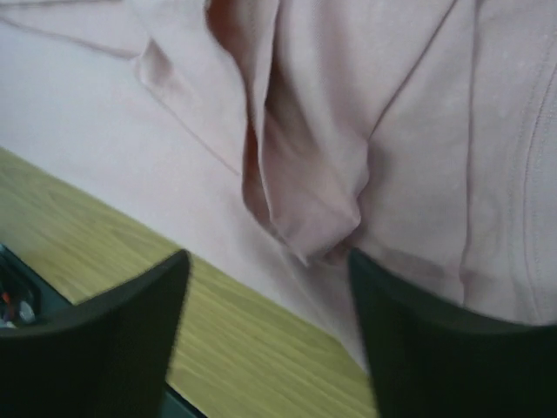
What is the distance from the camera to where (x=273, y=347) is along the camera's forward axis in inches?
8.30

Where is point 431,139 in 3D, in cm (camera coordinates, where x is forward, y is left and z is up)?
(14.3, -6.3, 3.0)

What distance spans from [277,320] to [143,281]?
0.116 m

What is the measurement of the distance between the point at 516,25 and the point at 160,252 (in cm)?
24.4

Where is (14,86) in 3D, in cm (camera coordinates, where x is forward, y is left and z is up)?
(35.0, 27.7, 12.9)

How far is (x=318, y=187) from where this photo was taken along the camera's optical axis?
6.85 inches

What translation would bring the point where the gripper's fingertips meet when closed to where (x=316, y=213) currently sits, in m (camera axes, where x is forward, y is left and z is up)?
(0.025, -0.024, 0.018)

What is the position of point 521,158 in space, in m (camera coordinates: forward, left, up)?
(0.127, -0.090, 0.020)

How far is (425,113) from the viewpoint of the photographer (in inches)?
5.61

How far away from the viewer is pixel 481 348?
5.1 cm

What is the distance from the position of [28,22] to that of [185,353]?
0.330 metres

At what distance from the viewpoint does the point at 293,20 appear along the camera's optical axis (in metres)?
0.167

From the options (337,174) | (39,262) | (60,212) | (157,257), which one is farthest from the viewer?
(39,262)

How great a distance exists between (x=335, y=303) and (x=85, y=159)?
24.9cm

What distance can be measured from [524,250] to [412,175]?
2.02 inches

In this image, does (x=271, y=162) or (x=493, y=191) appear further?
(x=271, y=162)

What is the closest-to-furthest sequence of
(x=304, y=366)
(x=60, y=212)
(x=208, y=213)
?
(x=304, y=366) → (x=208, y=213) → (x=60, y=212)

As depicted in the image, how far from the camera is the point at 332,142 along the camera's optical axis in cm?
16.7

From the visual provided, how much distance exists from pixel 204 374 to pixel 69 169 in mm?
221

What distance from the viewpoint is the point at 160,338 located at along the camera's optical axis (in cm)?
11.4

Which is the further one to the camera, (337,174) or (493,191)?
(337,174)

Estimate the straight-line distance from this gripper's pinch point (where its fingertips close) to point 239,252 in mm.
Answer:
67

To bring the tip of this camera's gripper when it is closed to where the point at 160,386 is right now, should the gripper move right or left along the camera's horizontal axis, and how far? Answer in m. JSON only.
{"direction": "left", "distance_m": 0.035}

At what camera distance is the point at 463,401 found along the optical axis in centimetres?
6.1

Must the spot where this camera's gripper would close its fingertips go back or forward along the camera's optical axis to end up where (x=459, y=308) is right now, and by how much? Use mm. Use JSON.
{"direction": "back", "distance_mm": 66}

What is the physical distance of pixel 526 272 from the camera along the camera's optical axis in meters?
0.132

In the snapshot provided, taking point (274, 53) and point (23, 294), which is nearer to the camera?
point (274, 53)
